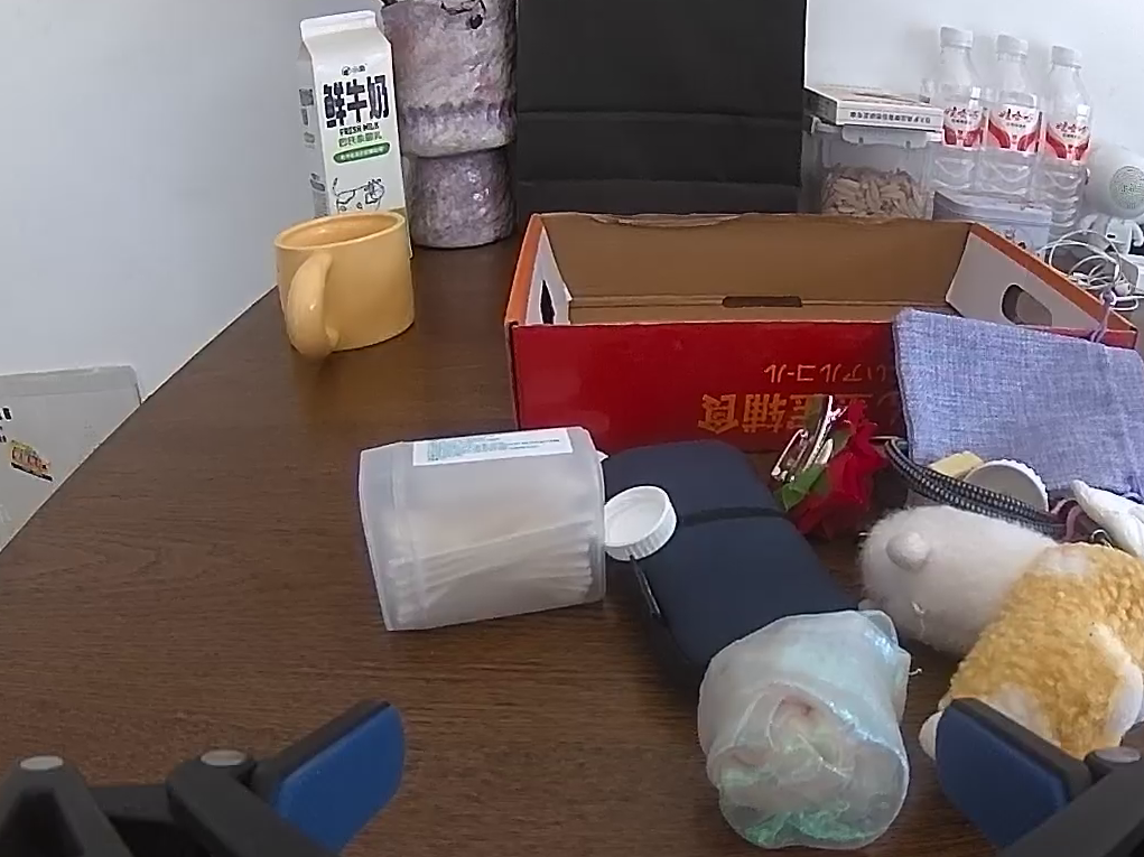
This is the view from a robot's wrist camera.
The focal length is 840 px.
Question: A person stands in front of the camera, facing it. Which of their hands, right or left, is farther from the milk carton at [349, 83]? Answer in JSON.
Answer: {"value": "left"}

Question: Turn this picture through a half turn: is the milk carton at [349, 83] then on the left or right of it? Answer in JSON.
Answer: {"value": "right"}

Question: Suppose a sheet of paper hides the photo's right half. Would most of the lilac cloth bag at [1065, 407] be hidden? Answer in JSON.
Answer: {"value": "yes"}

